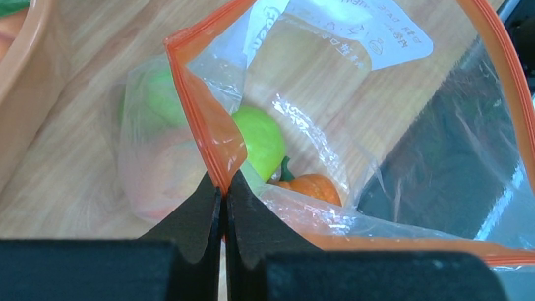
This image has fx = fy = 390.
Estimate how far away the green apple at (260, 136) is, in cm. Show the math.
Real size ≈ 5.4 cm
Edges: (250, 106), (273, 172)
Size in the image = √((273 - 250)² + (172 - 106)²) = 70 px
Distance = focal length × real size / size in the image = 390 × 5.4 / 70 = 30.1 cm
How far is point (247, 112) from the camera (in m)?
0.299
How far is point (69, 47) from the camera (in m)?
0.316
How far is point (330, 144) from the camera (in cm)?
37.5
